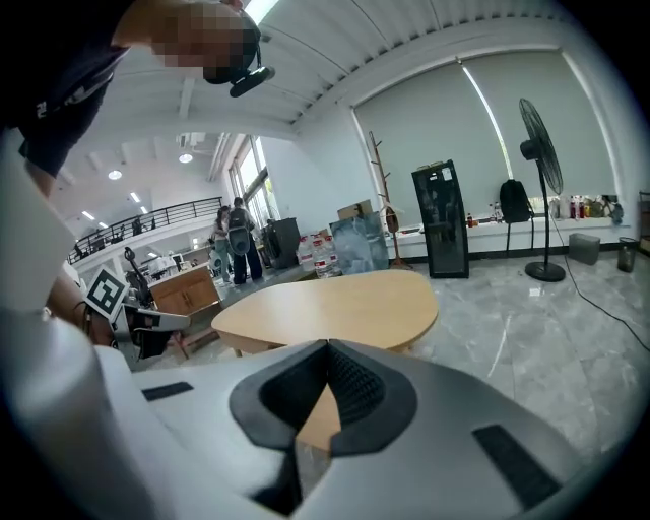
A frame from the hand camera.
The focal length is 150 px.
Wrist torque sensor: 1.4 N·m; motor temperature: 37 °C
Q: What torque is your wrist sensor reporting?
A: 1.4 N·m
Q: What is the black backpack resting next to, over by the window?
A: a black standing fan
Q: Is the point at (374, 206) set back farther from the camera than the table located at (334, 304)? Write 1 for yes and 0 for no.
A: 1
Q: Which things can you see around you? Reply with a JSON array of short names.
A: ["wooden table", "standing fan", "backpack", "black cabinet", "coat stand", "cardboard box", "water bottles", "window blinds", "people", "railing"]
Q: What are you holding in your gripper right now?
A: nothing
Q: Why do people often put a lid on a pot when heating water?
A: A lid traps heat and steam, so the water boils sooner.
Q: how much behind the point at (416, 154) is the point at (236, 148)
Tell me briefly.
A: Estimated 2.95 metres.
